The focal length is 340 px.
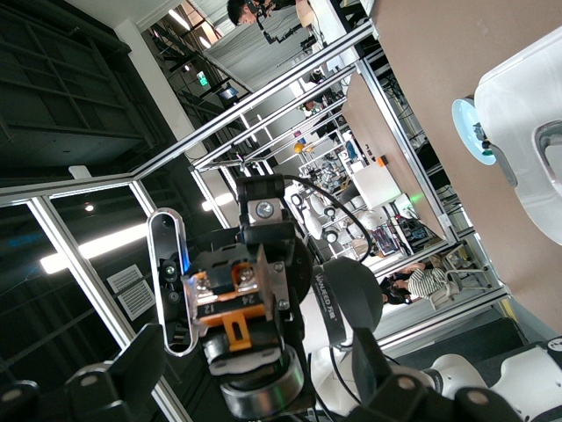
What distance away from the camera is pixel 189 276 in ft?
0.675

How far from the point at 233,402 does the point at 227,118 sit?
1408 mm

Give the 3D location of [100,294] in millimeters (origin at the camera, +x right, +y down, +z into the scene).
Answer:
(-555, 248, 1026)

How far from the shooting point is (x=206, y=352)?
0.193m

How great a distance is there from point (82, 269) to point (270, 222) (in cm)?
98.0

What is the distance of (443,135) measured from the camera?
1143 millimetres

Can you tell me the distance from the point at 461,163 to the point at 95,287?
4.035 ft

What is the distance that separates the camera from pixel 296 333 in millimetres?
242

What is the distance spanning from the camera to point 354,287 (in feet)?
1.300

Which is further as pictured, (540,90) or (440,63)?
(440,63)

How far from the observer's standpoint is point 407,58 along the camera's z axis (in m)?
1.100

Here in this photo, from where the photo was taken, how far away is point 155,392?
1.046 metres

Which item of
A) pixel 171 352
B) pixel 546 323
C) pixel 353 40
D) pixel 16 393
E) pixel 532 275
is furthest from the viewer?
pixel 353 40

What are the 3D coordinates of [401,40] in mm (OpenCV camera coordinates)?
(371, -540, 1057)

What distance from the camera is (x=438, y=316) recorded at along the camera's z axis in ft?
4.739

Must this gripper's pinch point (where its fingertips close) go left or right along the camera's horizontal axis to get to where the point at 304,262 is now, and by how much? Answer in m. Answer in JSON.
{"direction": "right", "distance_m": 0.028}

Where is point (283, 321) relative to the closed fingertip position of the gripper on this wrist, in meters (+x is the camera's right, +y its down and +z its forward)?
(0.011, 0.016, 0.072)

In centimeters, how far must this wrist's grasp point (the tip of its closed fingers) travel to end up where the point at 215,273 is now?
4.8

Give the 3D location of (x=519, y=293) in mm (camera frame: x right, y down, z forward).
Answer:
(861, 294, 1228)

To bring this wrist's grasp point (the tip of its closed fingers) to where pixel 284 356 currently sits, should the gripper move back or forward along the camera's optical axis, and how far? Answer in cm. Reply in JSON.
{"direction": "forward", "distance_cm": 3.7}

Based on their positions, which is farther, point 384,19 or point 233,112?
point 233,112

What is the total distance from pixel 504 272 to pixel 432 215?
99.2 centimetres

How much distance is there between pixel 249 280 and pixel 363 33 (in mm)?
1360

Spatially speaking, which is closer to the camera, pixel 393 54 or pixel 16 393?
pixel 16 393

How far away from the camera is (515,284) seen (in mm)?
1226

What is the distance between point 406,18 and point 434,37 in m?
0.156

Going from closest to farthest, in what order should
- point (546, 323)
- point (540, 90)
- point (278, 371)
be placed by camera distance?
point (278, 371), point (540, 90), point (546, 323)
